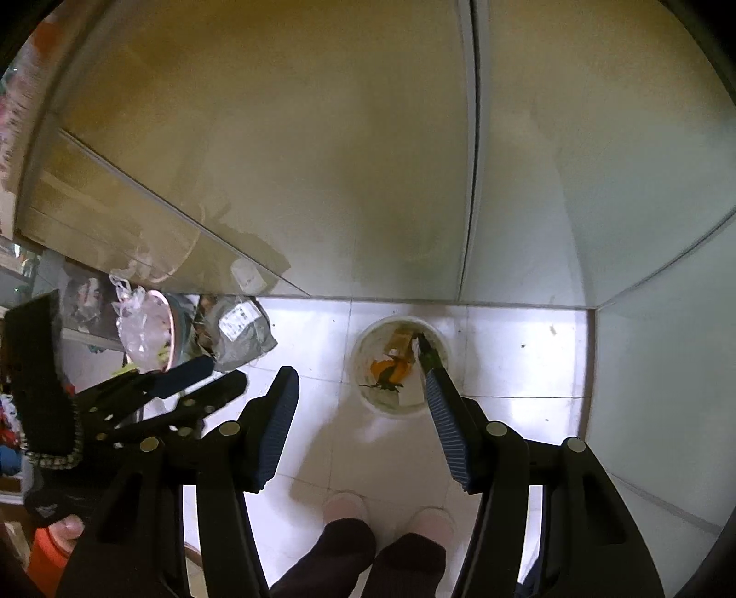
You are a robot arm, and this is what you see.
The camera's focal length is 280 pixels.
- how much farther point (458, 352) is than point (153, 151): 44 centimetres
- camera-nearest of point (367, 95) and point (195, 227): point (367, 95)
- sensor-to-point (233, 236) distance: 36 centimetres
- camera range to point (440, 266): 39 centimetres
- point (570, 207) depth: 19 centimetres
